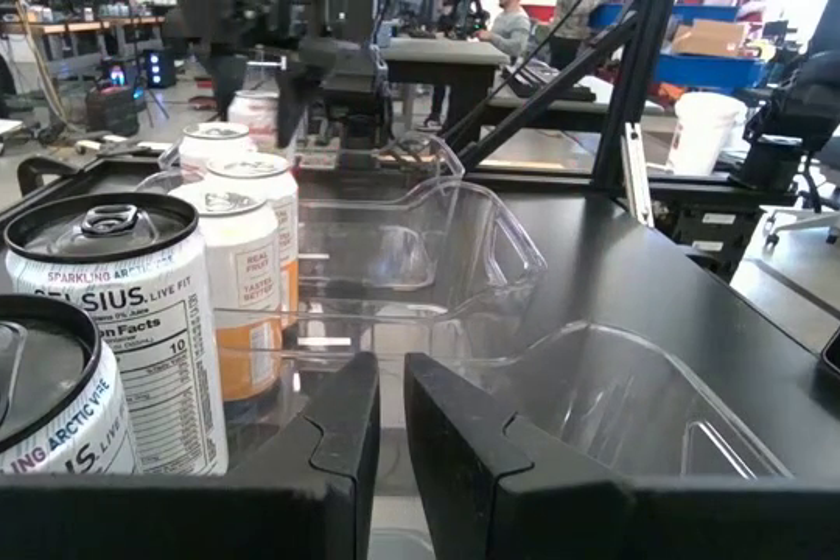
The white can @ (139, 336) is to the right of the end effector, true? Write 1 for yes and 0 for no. 0
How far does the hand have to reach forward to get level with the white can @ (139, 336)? 3.7 cm
